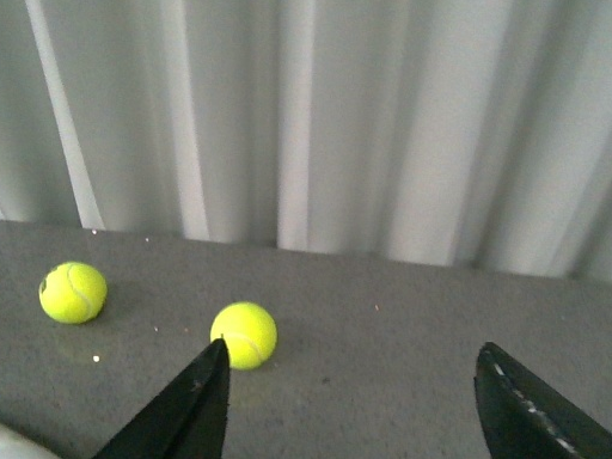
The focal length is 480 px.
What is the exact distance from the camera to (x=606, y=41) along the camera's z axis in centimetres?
51.4

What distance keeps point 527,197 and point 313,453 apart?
0.436 metres

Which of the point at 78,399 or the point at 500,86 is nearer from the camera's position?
the point at 78,399

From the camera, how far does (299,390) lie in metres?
0.473

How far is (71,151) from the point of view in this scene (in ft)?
2.062

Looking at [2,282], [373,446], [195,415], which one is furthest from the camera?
[2,282]

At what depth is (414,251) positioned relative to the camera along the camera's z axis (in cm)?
68.6

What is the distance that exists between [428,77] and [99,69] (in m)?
0.395

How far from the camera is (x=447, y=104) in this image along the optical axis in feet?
1.854

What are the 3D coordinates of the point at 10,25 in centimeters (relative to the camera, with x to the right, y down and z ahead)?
(-35.8, -24.6, 58.1)

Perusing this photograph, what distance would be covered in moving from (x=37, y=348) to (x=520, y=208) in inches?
24.34

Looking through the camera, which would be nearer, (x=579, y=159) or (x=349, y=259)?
(x=579, y=159)

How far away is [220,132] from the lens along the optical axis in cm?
60.5

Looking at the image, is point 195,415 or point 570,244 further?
point 570,244

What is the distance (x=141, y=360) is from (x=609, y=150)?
0.597 metres

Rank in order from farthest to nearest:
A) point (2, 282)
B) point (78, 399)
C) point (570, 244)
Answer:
1. point (570, 244)
2. point (2, 282)
3. point (78, 399)

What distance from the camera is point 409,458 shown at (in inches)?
16.28

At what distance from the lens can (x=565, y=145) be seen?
581 mm

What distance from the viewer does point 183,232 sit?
2.350ft

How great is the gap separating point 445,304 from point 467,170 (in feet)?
0.563

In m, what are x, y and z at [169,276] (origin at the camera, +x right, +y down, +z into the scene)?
(-0.178, 0.062, 0.620)

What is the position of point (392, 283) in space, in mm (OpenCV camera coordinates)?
(115, 73, 631)

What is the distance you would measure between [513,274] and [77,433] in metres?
0.570
